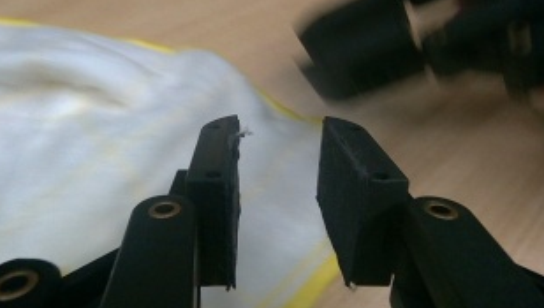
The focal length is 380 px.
- What's the depth to the spot at (488, 291) in centimeters? Format: JSON
- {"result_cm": 5.5}
- Which of the spot at (30, 307) and the spot at (428, 206) is the camera farther from? Format: JSON
- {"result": "spot at (428, 206)"}
- Which one is less deep in the scene, the spot at (381, 301) or the spot at (490, 206)? Format: JSON
- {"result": "spot at (381, 301)"}
- Tell me the distance from the viewpoint to the spot at (294, 284). (Unit: centimeters) Format: JSON
- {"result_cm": 15.3}
